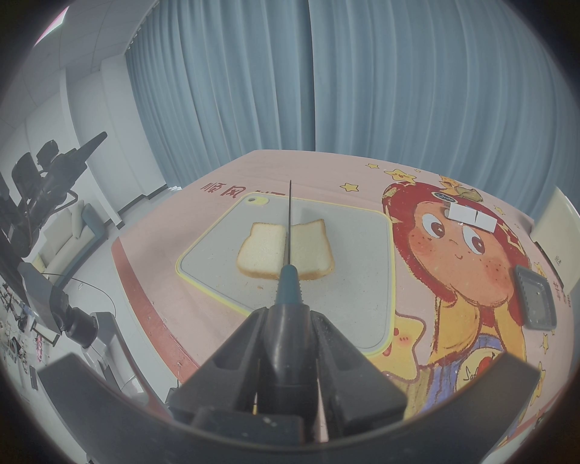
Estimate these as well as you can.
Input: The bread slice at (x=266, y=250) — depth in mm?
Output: 172
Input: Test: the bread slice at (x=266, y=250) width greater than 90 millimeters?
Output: No.
